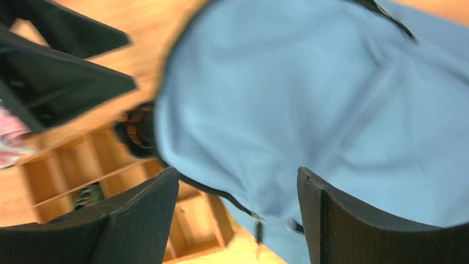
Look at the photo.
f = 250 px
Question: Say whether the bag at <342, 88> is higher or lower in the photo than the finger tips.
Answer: Higher.

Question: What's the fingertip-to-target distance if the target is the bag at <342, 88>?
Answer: 8.2 inches.

